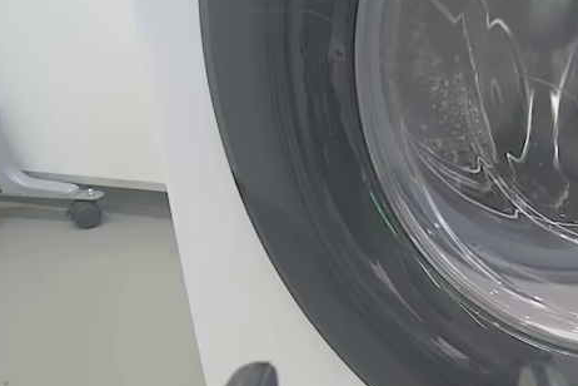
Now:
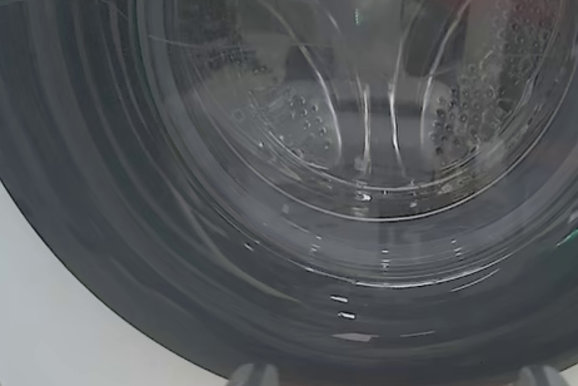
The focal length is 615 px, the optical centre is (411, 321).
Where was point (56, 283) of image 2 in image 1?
[254, 262]
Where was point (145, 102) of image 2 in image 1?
[353, 102]
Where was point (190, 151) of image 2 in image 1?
[386, 148]
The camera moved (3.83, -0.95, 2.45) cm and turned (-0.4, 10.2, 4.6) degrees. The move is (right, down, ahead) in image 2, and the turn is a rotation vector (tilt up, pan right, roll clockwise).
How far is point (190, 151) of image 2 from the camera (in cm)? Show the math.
In image 1: (386, 148)
Lens distortion: small
Corrected for the turn = (386, 148) rotated by (0.4, -10.2, -4.6) degrees = (260, 146)
Disparity in x = 260 − 190 = 70 px
Pixels from centre = 260 − 411 = -151 px
Depth = (focal length × move right − pixels from centre × move ahead) / disparity = (615 × 3.83 − (-151) × 2.45) / 70 = (2355.45 − (-369.95)) / 70 = 2725.4 / 70 = 38.9 cm
